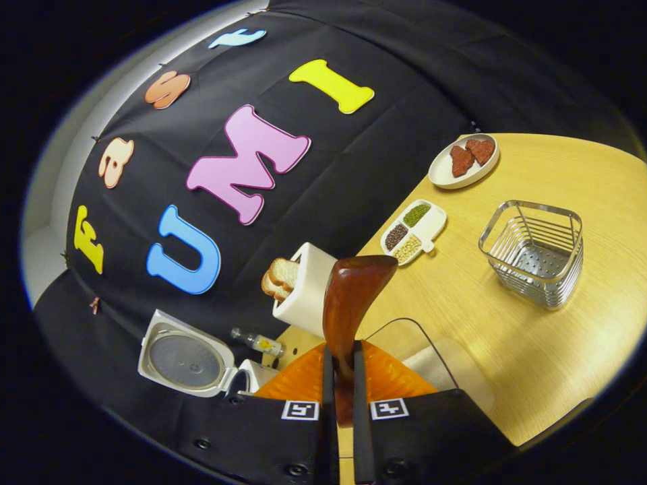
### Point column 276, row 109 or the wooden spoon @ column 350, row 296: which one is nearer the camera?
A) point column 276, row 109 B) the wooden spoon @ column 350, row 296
B)

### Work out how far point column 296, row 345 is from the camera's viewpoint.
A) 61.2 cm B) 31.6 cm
A)

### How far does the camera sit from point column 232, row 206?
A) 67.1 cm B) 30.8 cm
A)

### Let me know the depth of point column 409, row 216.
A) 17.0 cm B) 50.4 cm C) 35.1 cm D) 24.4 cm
B)

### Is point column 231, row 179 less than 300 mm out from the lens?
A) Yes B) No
B)

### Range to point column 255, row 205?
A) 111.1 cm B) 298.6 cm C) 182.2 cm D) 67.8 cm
D)

